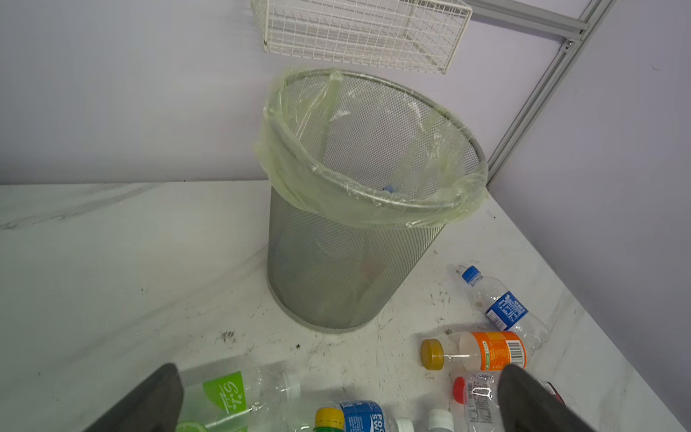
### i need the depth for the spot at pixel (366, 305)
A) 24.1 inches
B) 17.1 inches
B) 17.1 inches

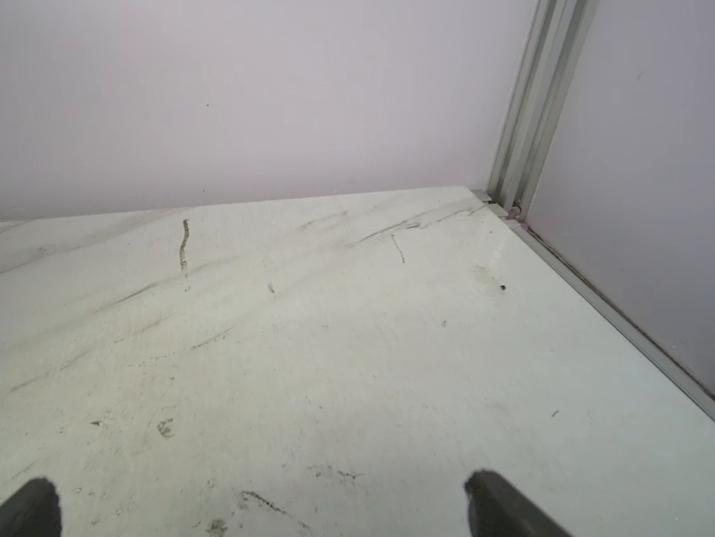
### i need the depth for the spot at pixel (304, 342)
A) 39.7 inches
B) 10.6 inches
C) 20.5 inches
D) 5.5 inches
B) 10.6 inches

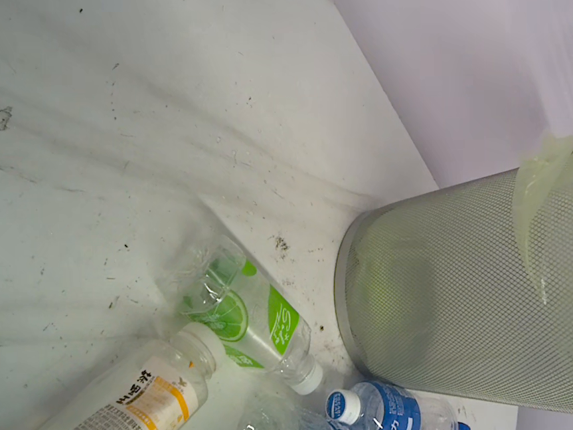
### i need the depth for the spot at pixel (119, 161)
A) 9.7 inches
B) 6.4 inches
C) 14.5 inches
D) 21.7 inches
C) 14.5 inches

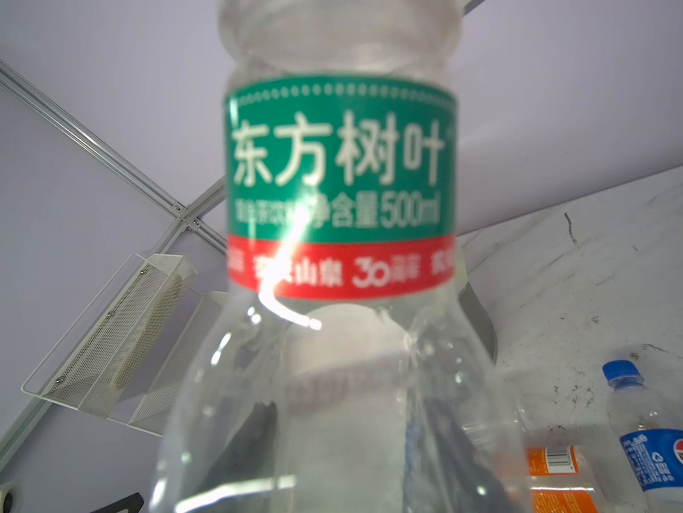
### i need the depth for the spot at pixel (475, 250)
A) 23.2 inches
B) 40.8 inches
A) 23.2 inches

